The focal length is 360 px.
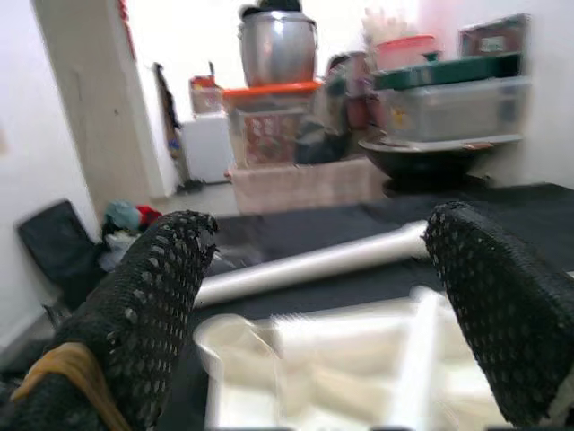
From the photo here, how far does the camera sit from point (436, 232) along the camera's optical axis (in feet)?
0.313

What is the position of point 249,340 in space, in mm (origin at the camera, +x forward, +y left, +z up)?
(353, 40, -125)

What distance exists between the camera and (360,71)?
1.364 meters

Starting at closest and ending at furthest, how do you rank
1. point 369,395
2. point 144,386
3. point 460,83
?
point 144,386 → point 369,395 → point 460,83

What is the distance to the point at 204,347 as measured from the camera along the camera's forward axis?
0.350 meters

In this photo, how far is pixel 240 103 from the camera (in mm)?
1291

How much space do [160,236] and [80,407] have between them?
0.113ft

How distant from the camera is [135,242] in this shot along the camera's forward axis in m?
0.081

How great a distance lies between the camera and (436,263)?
9.7 cm

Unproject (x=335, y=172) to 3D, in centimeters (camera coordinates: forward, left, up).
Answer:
(131.9, -16.2, 14.2)

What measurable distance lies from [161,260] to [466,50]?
1324 millimetres

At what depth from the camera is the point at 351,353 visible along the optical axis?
1.111 ft

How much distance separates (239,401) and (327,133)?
3.697 feet

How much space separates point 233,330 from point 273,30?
1.144 meters

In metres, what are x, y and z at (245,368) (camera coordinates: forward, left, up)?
(0.330, 0.042, -0.142)

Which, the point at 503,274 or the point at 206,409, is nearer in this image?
the point at 503,274

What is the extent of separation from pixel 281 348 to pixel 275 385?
3.4 cm

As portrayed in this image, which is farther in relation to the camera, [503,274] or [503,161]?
[503,161]

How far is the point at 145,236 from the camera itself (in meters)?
0.083

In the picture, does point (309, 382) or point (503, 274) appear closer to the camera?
point (503, 274)

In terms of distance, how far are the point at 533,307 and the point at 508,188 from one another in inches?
35.81

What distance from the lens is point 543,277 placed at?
63 millimetres

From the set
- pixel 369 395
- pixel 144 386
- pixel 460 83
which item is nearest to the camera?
pixel 144 386
